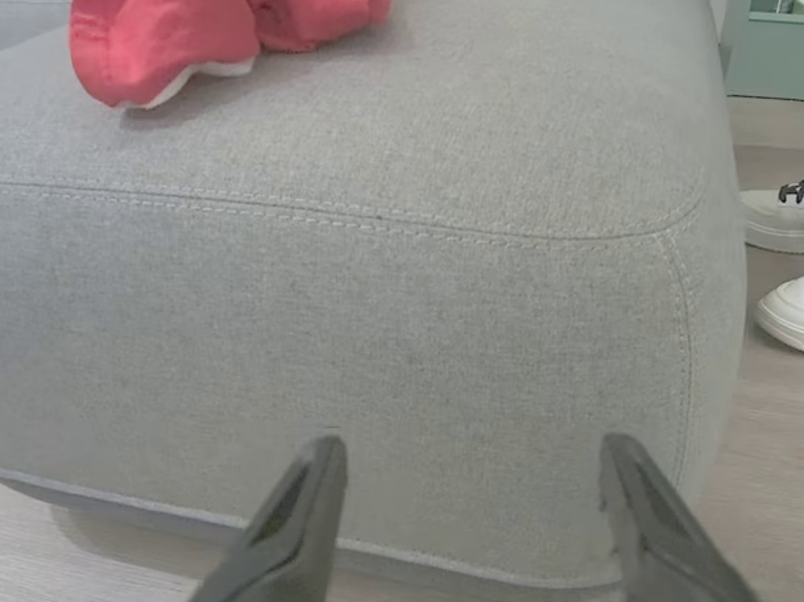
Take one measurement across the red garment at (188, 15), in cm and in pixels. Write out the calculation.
Actual span ≈ 16.1 cm
Endpoints: (70, 15), (386, 15)
Span in the image = 386 - 70 = 316 px
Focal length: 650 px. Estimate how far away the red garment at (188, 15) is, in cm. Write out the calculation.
Depth = focal length · actual span / span in the image = 650 · 16.1 / 316 = 33.1 cm
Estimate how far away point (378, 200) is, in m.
0.298
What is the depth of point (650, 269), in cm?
29.6
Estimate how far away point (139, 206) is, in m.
0.310
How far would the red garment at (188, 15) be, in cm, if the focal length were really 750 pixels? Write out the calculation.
Depth = focal length · actual span / span in the image = 750 · 16.1 / 316 = 38.2 cm
